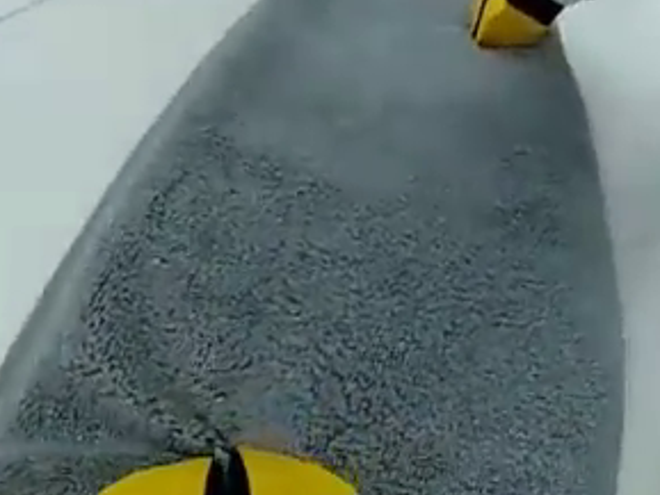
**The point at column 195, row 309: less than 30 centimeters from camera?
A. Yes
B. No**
A

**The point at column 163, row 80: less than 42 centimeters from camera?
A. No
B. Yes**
B

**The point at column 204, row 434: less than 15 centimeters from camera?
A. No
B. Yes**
B

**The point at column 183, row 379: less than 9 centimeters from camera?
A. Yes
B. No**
B

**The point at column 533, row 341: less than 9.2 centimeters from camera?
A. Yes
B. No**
B

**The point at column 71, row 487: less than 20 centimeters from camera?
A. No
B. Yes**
B

